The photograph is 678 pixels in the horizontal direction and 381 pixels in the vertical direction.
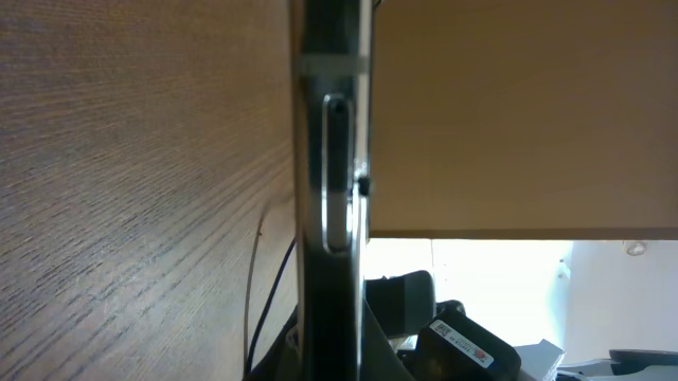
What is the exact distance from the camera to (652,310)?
1917mm

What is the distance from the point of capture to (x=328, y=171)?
55 mm

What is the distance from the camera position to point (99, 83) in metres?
0.156

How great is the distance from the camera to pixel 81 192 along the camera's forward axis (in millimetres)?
144

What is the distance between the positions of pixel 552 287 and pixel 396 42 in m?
2.223

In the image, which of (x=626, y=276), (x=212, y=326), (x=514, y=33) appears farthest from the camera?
(x=626, y=276)

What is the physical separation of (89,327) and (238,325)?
125 mm

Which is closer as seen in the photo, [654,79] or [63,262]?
[63,262]

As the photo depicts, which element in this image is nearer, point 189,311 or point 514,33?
point 189,311

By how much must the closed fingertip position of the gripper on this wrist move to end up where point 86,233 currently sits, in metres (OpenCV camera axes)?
(-0.106, -0.016, 0.049)

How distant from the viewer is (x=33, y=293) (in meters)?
0.123

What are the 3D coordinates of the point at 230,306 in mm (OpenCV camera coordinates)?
(-78, 82, 246)

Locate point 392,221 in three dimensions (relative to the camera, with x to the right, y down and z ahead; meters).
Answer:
(0.141, 0.081, 0.921)

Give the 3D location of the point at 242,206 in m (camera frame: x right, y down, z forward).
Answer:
(-0.078, 0.012, 0.275)

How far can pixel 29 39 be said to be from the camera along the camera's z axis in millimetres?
129

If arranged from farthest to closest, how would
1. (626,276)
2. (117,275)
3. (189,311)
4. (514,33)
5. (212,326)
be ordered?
1. (626,276)
2. (514,33)
3. (212,326)
4. (189,311)
5. (117,275)

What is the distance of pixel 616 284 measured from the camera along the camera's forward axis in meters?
2.070

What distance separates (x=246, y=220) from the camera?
0.920 feet

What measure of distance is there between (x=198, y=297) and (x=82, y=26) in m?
0.154

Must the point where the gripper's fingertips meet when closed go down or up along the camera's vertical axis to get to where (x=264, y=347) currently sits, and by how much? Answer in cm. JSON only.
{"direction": "down", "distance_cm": 9.9}

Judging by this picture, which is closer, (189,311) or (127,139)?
(127,139)

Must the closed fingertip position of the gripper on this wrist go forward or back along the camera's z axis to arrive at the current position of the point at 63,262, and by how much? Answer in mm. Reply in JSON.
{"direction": "forward", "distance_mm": 39}

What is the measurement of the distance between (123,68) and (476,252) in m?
2.350

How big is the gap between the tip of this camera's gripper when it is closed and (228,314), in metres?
0.174

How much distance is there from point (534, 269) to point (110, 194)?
2.561 m

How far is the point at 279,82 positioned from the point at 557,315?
2.667 meters

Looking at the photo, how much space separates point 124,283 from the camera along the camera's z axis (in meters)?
0.161
